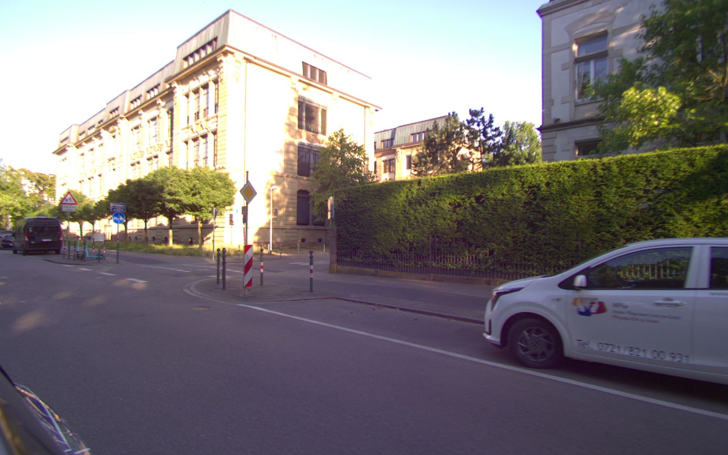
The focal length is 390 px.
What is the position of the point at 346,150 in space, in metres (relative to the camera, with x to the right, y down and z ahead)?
(-1.73, -7.46, 38.30)

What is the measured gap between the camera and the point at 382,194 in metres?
13.4

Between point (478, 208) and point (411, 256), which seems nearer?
point (478, 208)

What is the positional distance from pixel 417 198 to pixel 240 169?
24.3 m

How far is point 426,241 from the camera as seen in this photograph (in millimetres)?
12323

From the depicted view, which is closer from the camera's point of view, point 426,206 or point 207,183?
point 426,206

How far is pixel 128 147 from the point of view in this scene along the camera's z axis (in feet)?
166

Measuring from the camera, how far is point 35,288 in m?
8.50

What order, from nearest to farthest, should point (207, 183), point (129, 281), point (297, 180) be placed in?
point (129, 281) < point (207, 183) < point (297, 180)

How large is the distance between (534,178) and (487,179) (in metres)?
1.29

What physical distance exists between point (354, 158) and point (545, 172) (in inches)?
1029

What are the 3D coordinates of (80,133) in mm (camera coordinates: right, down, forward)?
(-49326, -15893, 66515)

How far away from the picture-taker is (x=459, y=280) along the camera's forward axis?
10732 mm

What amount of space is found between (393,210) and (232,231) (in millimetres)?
22820

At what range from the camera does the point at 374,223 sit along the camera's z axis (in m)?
13.6

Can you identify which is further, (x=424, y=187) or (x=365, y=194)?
(x=365, y=194)

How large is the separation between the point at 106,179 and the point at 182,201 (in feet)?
132

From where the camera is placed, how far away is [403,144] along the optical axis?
2606 inches

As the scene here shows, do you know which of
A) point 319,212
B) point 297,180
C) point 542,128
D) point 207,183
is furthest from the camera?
point 297,180

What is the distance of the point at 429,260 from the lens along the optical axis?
40.6 ft

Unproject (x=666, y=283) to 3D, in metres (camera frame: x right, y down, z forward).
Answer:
(2.84, 0.51, 3.68)

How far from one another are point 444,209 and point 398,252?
218cm

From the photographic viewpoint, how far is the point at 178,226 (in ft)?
124
